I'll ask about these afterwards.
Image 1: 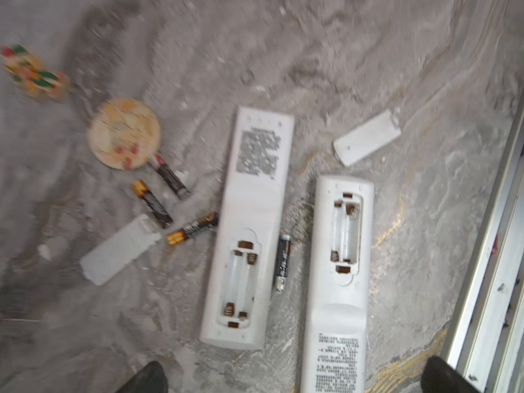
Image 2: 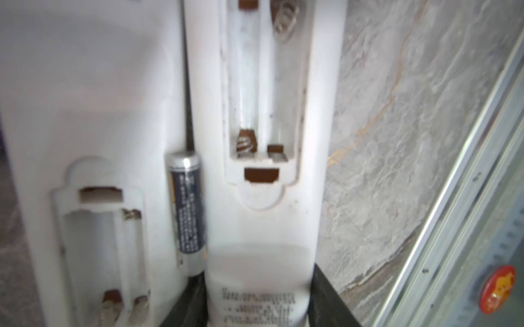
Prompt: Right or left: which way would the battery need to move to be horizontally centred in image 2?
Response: Right.

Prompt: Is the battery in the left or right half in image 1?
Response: Left.

